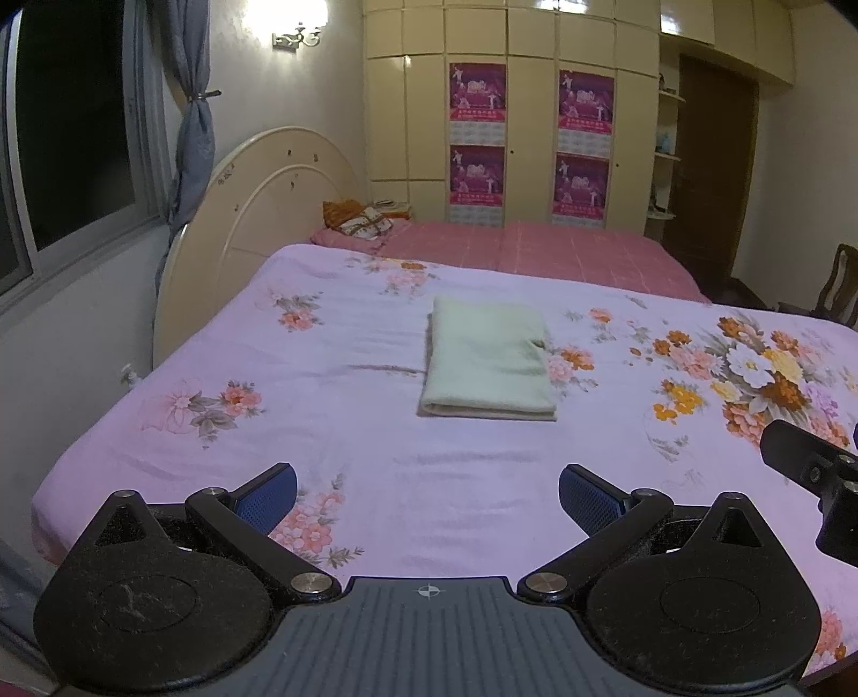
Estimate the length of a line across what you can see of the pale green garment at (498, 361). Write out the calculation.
Actual span ≈ 17.4 cm
Edges: (431, 354), (545, 367)
Span in the image = √((545 - 431)² + (367 - 354)²) = 115 px
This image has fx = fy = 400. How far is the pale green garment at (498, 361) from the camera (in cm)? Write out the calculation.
Depth = focal length × actual span / span in the image = 400 × 17.4 / 115 = 60.5 cm
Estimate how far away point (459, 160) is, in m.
2.620
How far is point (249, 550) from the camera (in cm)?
6.8
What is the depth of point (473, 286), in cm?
87.1
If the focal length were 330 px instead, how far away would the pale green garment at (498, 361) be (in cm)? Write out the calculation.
Depth = focal length × actual span / span in the image = 330 × 17.4 / 115 = 49.9 cm
